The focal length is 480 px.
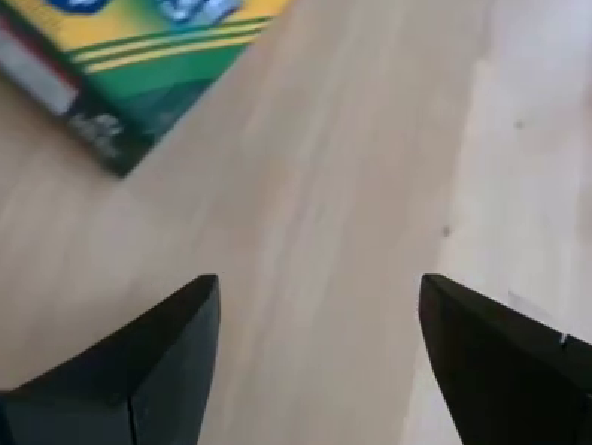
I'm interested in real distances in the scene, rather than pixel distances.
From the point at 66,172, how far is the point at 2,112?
2.0cm

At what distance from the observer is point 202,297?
9.1 centimetres

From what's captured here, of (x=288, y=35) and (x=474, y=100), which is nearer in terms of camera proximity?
(x=288, y=35)

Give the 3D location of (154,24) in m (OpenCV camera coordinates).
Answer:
(-0.033, -0.046, 0.109)

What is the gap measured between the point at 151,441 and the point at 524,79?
0.25m

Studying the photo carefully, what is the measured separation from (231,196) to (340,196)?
1.67 inches

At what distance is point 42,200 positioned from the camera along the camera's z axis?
11.3 centimetres

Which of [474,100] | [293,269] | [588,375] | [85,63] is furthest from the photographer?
[474,100]

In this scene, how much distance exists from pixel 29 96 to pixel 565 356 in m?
0.12

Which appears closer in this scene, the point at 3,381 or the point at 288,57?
the point at 3,381

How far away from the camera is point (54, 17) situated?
0.10m

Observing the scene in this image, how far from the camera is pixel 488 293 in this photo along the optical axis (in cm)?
20.7

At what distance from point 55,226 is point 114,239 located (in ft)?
0.05

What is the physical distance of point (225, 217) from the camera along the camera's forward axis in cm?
14.1

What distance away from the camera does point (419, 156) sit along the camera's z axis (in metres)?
0.20

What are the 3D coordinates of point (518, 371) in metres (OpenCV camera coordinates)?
(0.032, 0.022, 0.072)

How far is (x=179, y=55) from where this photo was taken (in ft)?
0.37

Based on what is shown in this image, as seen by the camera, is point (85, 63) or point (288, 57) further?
point (288, 57)

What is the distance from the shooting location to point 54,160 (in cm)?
11.6

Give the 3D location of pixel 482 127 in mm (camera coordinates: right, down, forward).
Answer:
(85, -43, 223)

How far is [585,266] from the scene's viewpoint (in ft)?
0.84

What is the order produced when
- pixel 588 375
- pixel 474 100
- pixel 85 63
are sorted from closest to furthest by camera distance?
pixel 588 375 < pixel 85 63 < pixel 474 100

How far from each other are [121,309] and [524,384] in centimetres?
9.1
